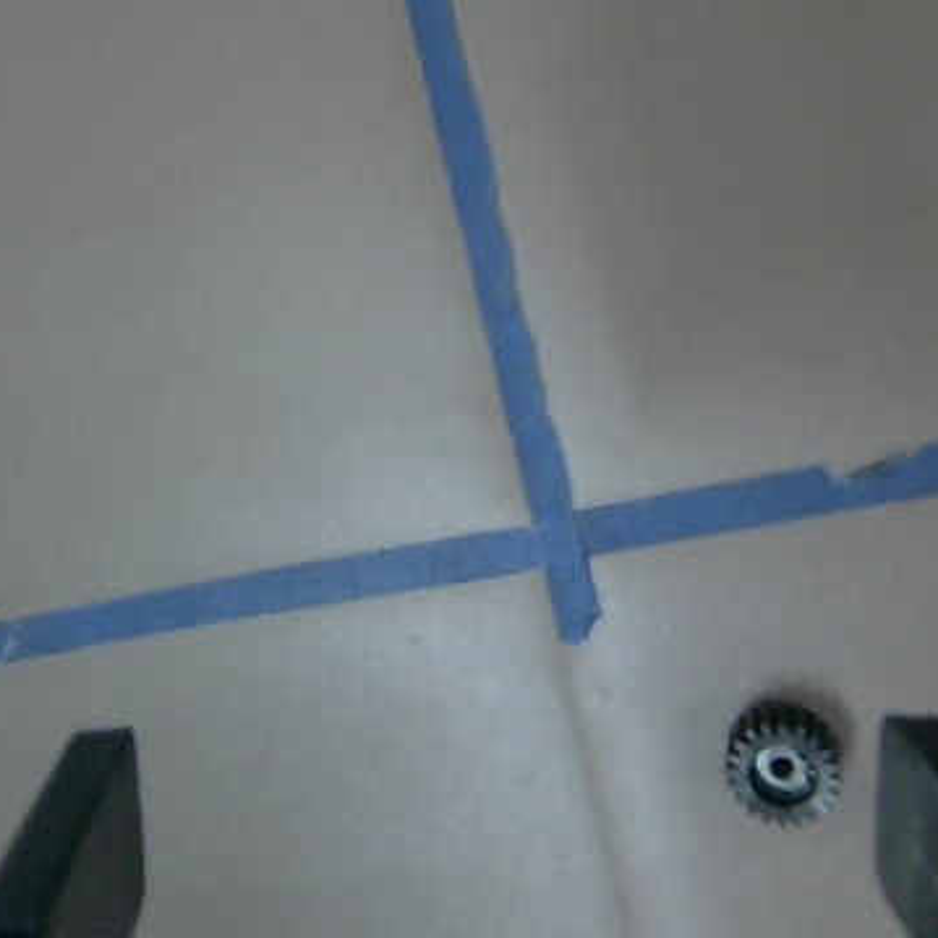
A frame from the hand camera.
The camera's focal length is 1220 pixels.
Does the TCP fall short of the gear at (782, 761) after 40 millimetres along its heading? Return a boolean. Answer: True
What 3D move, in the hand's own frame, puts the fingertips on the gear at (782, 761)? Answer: 6.2 centimetres right; 4.1 centimetres down; 7.7 centimetres forward
